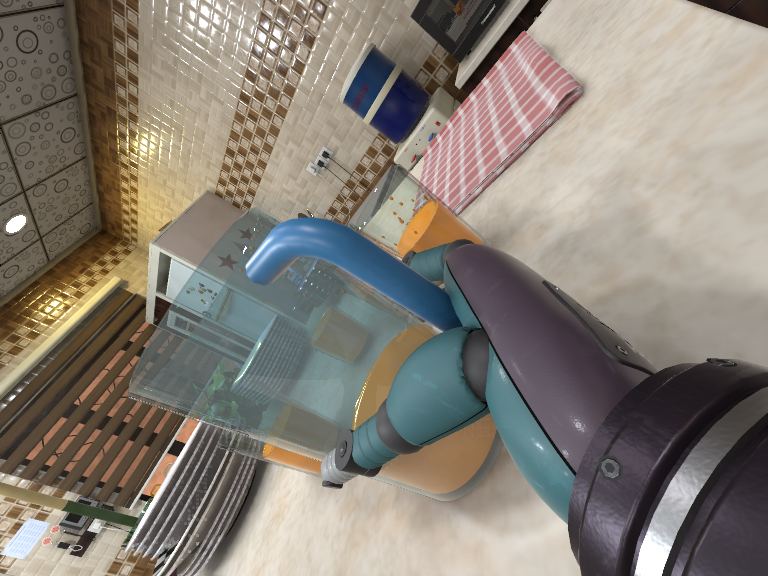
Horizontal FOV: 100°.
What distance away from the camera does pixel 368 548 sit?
23.3cm

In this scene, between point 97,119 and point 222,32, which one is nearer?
point 222,32

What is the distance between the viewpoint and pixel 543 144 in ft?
1.06

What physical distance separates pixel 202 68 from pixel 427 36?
1448 millimetres

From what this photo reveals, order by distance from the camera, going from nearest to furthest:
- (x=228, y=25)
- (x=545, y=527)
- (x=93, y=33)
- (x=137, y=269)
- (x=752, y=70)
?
(x=545, y=527) → (x=752, y=70) → (x=228, y=25) → (x=93, y=33) → (x=137, y=269)

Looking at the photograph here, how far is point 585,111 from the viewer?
290 millimetres

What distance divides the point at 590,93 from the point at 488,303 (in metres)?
0.32

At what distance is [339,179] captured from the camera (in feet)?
8.02

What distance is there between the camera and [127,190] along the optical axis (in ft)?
9.90

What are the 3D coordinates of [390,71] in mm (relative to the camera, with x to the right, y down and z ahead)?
(33, -1093, 1616)

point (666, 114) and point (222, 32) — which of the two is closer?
point (666, 114)

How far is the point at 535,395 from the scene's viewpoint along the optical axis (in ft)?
0.24

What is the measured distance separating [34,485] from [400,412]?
382.2cm

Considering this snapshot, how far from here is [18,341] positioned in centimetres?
275.7

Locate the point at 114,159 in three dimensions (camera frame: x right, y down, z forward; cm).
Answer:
(-233.4, -111.3, 277.3)

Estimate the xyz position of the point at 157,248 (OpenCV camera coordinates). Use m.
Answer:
(-1.660, -0.290, 2.347)

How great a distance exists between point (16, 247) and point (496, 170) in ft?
12.88

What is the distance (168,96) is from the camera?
2250mm

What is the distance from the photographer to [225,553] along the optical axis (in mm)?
504

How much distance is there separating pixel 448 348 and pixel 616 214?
0.17 metres

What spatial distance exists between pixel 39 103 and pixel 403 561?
3.35 meters

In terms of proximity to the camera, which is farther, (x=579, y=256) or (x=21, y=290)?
(x=21, y=290)

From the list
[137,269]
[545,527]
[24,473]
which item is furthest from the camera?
[137,269]
